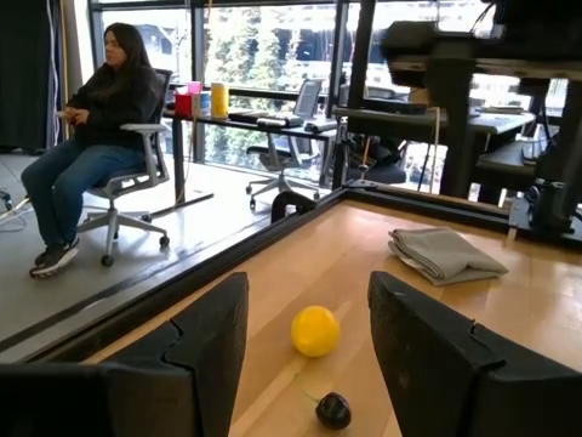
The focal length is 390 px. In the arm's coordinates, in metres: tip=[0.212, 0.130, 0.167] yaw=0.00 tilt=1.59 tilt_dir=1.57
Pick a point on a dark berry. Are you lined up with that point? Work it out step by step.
Dark berry: pixel (335, 410)
Going straight down, the gripper lands: below the image
Gap right in the image ~ 0.044 m
Gap up in the image ~ 0.126 m
Image right, in the arm's axes = (cos(yaw), sin(yaw)) = (cos(0.00), sin(0.00)) = (1.000, 0.000)
Image up, in the arm's axes = (-sin(yaw), cos(yaw)) = (0.000, 1.000)
Move = gap right * image right + gap up * image up = 0.044 * (1.000, 0.000) + 0.126 * (0.000, 1.000) = (0.044, 0.126) m
New position = tip + move = (0.212, 0.130) + (0.044, 0.126) = (0.256, 0.256) m
Distance to move = sqrt(0.044**2 + 0.126**2) = 0.133 m
Lined up (within 0.02 m)? 0.133 >= 0.02, so no
